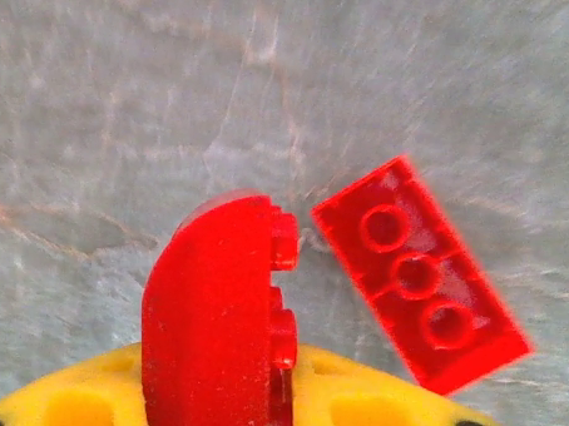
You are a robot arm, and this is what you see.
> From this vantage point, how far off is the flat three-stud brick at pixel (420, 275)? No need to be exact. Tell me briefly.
6 inches or so.
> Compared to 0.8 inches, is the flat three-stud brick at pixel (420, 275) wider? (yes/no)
yes
